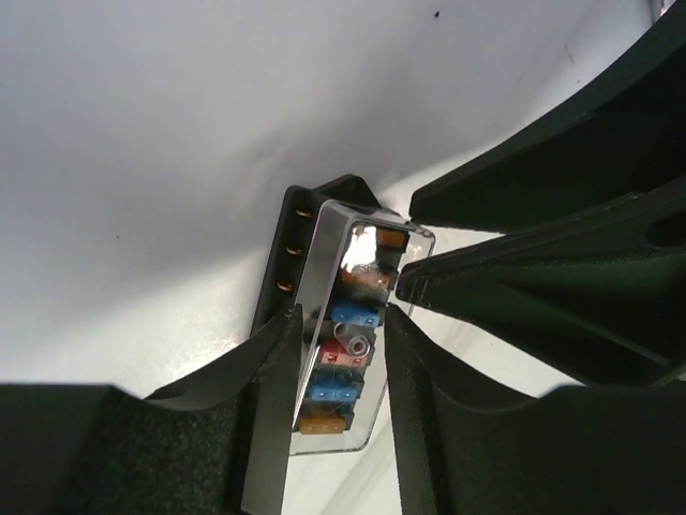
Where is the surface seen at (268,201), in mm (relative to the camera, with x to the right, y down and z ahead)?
(-30, -23, 167)

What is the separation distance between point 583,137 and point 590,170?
0.53 inches

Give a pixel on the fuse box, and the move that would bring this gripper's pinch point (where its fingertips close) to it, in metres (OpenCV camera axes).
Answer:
(342, 358), offset (0.006, 0.019, 0.008)

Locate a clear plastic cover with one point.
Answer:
(336, 227)

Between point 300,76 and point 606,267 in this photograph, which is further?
point 300,76

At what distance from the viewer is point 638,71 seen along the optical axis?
11.4 cm

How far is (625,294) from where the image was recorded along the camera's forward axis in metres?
0.116

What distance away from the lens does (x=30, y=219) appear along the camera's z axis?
0.447 feet

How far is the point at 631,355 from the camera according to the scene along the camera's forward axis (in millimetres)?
128

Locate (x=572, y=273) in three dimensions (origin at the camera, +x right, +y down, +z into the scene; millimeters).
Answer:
(63, 4, 115)

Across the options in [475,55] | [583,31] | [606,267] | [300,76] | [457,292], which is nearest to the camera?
[606,267]

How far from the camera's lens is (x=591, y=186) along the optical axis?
141mm

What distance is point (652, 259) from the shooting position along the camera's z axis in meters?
0.094

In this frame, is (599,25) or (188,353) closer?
(188,353)

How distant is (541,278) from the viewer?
11.9 cm

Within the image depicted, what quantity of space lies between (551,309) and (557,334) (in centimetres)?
1.6

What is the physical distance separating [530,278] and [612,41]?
173 millimetres

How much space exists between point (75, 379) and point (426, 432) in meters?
0.143

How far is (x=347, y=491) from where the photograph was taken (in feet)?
0.763
